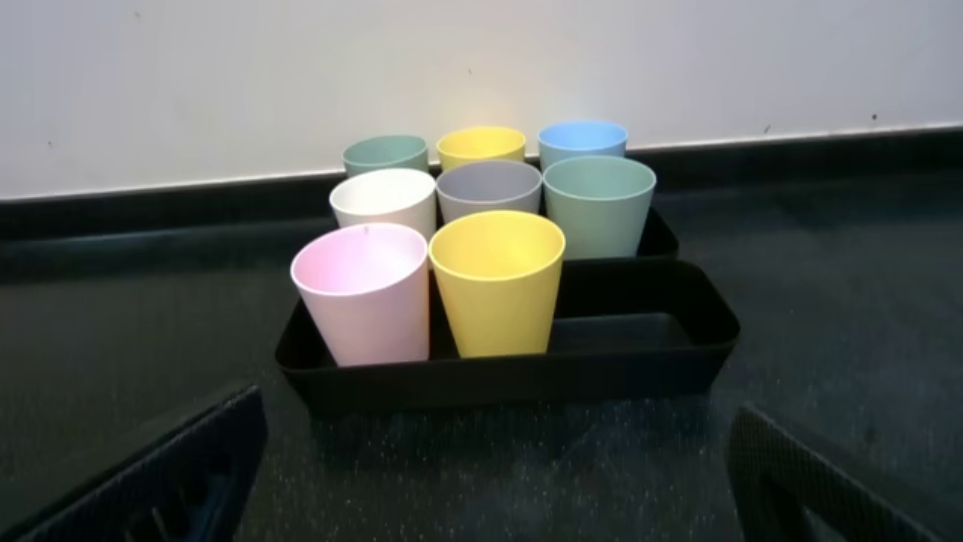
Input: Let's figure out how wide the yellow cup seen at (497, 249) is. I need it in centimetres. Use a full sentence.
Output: To fit around the yellow cup seen at (497, 249), the fingers should spread 7 centimetres.
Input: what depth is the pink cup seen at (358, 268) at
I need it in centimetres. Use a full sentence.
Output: From where the picture was taken, the pink cup seen at (358, 268) is about 31 centimetres away.
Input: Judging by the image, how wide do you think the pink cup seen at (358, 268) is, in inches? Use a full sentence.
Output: The pink cup seen at (358, 268) measures 3 inches across.
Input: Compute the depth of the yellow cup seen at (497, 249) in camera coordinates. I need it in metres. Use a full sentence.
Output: The estimated depth of the yellow cup seen at (497, 249) from the camera is 0.32 metres.
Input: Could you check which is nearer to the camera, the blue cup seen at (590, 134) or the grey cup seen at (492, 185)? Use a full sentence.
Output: Measured from the camera, the closer of the blue cup seen at (590, 134) and the grey cup seen at (492, 185) is the grey cup.
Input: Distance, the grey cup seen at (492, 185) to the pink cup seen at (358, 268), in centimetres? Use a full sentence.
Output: The grey cup seen at (492, 185) and the pink cup seen at (358, 268) sit about 13 centimetres from each other.
